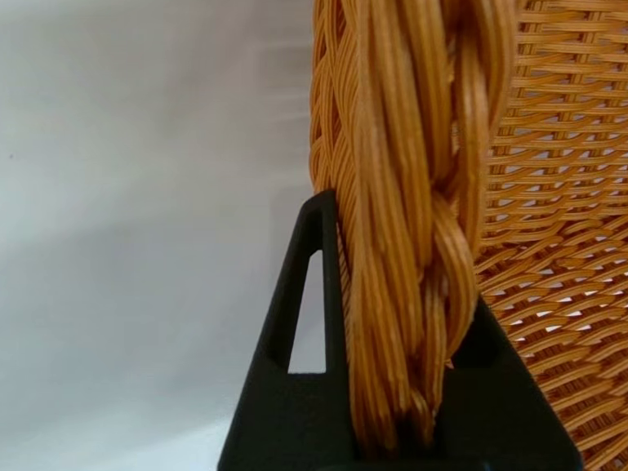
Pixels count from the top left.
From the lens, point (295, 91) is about 15.9 centimetres away.
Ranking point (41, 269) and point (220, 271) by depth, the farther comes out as point (220, 271).
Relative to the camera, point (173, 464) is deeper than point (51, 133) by 6.6 centimetres.
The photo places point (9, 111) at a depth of 12.8 centimetres.
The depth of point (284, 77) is 15.6 centimetres.
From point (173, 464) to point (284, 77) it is 14.7 centimetres.
